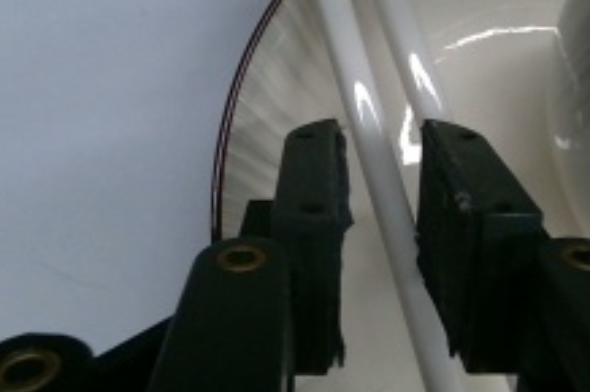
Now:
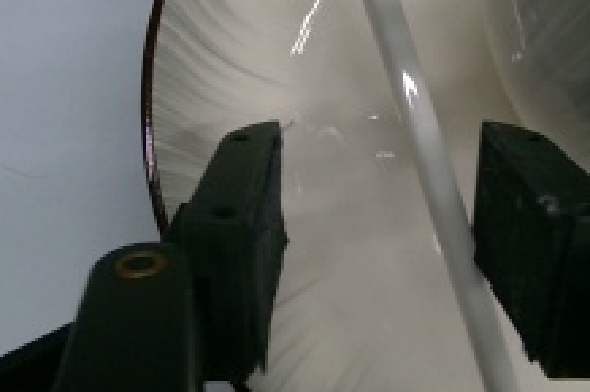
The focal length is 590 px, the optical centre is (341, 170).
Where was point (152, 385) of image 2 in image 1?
on the gripper
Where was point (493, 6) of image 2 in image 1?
[565, 136]
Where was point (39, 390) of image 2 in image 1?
on the gripper
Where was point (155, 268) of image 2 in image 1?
on the gripper
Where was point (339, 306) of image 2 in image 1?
out of view
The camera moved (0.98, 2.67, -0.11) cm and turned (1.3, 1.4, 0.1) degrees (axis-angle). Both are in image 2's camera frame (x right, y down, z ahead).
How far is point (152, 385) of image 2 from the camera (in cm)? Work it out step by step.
Match in image 1: it moves with the camera, so can't triangulate
Estimated depth ≈ 5.4 cm
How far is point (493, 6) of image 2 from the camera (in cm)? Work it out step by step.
Match in image 1: (565, 136)
Lens distortion: small
Corrected for the turn = (565, 136) rotated by (-1.3, -1.4, -0.1) degrees = (548, 149)
Parallax in y = 149 − 6 = 143 px
Pixels from centre = 149 − 170 = -21 px
Depth = (focal length × move down − pixels from centre × move ahead) ÷ parallax = (590 × 2.67 − (-21) × (-0.11)) ÷ 143 = (1575.3 − 2.31) ÷ 143 = 1572.99 ÷ 143 = 11.0 cm
